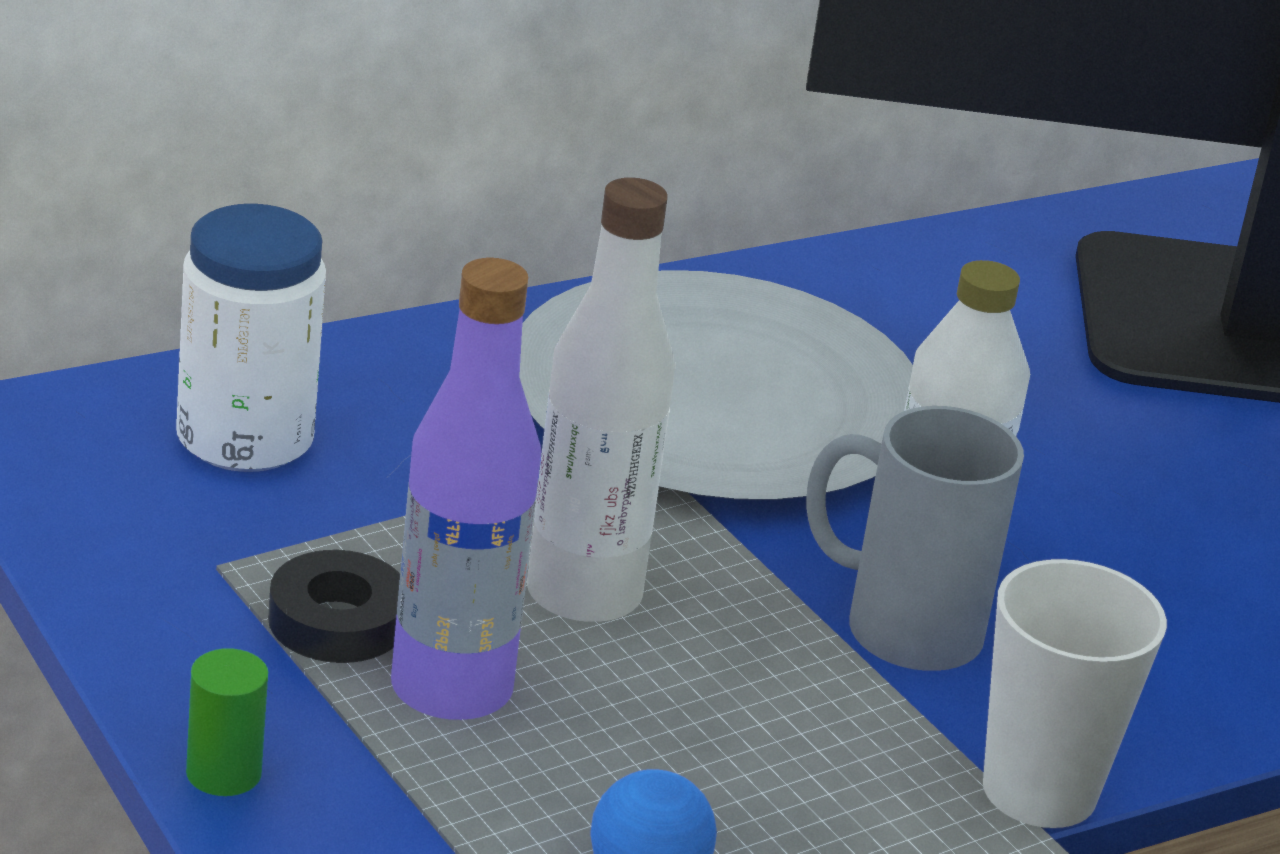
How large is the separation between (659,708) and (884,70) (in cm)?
47.5

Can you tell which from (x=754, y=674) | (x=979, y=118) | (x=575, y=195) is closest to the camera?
(x=754, y=674)

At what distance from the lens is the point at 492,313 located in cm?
145.7

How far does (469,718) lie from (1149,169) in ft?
3.40

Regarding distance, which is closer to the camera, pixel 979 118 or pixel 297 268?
pixel 297 268

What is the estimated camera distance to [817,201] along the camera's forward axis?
2.28 metres

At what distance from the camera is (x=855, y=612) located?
5.439 feet

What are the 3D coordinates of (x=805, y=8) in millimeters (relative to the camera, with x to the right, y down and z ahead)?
(111, -281, 2183)

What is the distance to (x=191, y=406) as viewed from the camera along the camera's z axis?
1.71 m

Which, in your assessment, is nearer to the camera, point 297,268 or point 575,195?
point 297,268

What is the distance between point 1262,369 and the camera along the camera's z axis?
191.4 cm

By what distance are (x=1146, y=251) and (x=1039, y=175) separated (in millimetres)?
366

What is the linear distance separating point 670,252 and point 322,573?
677 mm

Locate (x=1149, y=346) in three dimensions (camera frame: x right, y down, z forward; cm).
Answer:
(30.1, -4.8, 192.1)

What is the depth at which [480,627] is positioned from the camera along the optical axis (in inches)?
60.43

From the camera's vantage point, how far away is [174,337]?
2.08 m

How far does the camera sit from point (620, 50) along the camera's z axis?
2126 millimetres
